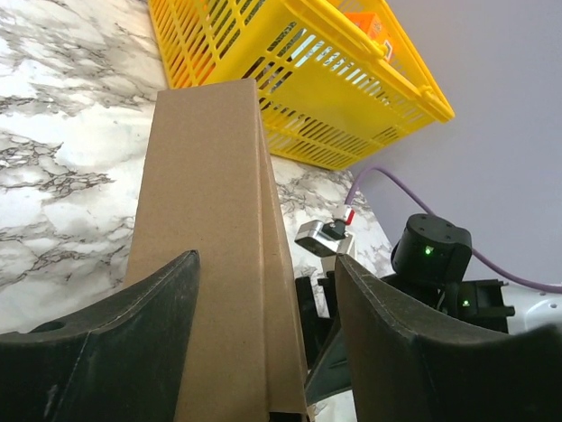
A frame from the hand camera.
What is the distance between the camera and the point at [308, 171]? 0.667 m.
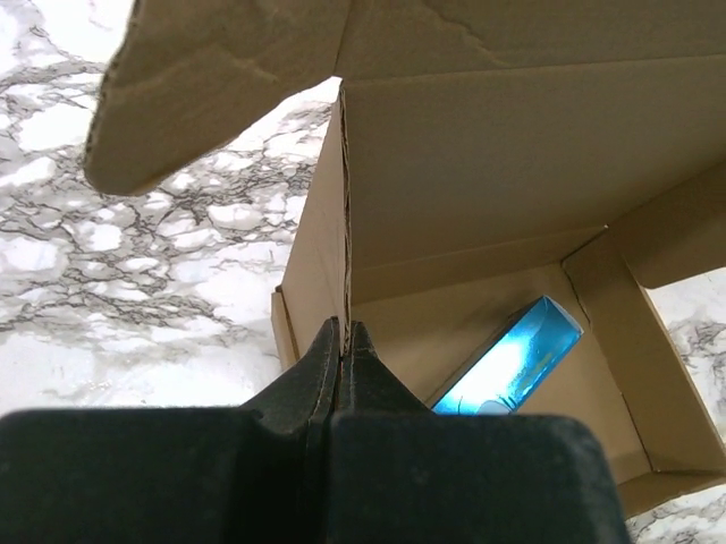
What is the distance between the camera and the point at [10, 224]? 0.298 m.
